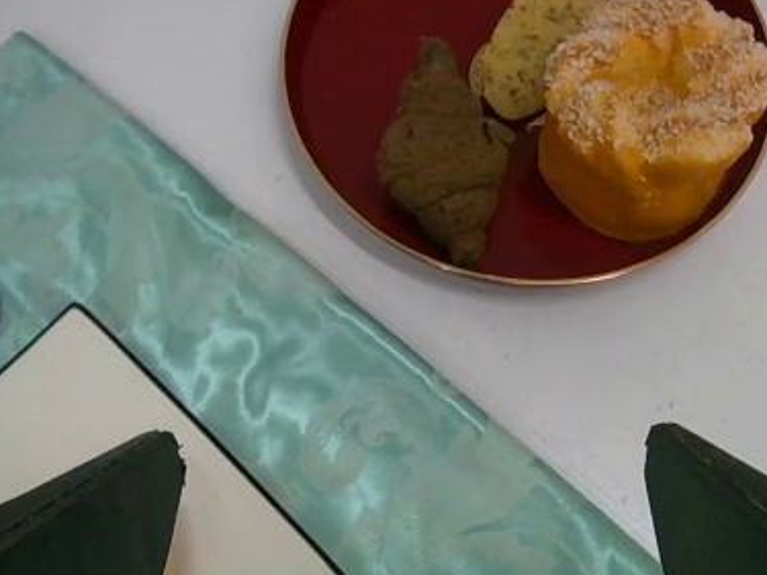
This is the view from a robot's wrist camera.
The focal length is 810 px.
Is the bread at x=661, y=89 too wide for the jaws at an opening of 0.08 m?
Yes.
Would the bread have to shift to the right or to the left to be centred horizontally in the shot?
Left.
